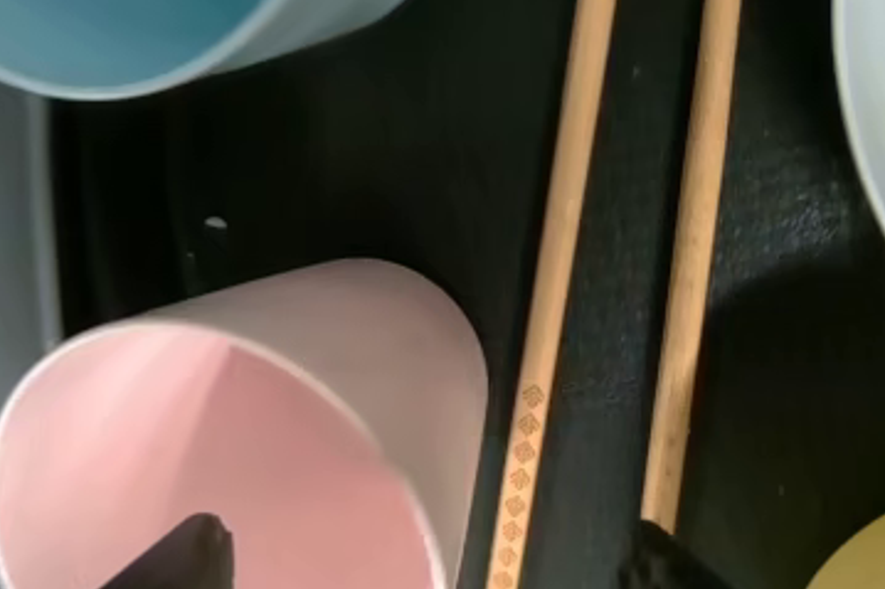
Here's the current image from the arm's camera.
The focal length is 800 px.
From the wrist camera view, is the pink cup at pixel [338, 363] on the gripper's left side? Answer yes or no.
Yes.

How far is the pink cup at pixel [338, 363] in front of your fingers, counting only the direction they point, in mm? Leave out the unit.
24

